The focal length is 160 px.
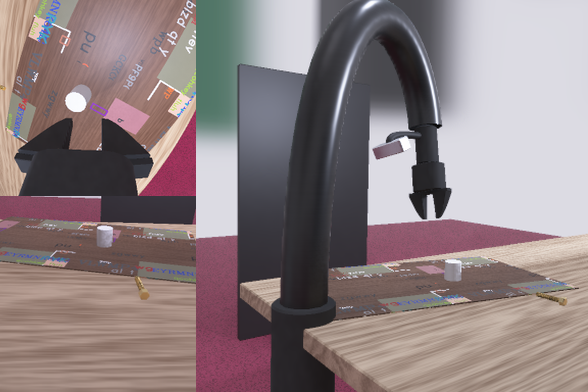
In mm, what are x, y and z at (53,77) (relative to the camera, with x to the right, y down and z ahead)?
(-75, -33, 262)

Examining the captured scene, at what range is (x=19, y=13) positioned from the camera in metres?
0.228

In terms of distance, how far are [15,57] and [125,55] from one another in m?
0.194

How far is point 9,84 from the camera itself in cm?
28.9

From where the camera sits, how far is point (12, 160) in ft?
1.295

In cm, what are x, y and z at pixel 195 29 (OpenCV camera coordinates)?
(14.1, -9.4, 18.9)

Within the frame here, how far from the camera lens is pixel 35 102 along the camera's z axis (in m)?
0.290

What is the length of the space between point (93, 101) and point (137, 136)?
100 millimetres

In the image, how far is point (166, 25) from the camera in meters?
0.197

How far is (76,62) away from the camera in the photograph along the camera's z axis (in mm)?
243

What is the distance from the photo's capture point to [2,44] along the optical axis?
258 mm

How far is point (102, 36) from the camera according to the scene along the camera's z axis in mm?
220

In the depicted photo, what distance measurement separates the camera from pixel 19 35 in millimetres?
245

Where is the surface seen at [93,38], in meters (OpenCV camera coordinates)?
(-0.006, -0.085, 0.224)
